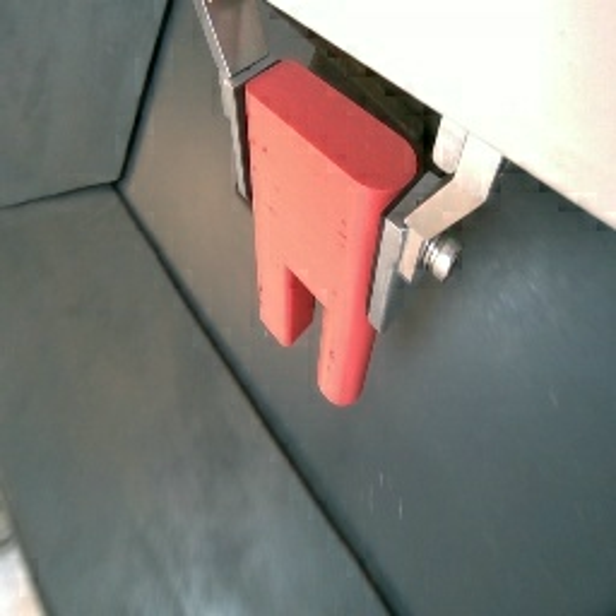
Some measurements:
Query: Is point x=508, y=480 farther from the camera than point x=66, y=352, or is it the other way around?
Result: Point x=66, y=352.
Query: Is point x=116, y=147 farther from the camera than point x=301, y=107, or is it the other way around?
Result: Point x=116, y=147.
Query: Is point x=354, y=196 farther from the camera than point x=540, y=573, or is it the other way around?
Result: Point x=540, y=573.
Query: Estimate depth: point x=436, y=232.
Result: 9.9 cm.
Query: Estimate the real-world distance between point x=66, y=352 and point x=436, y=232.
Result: 38.2 cm.
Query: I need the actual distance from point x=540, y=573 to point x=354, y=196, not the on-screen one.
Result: 24.1 cm.
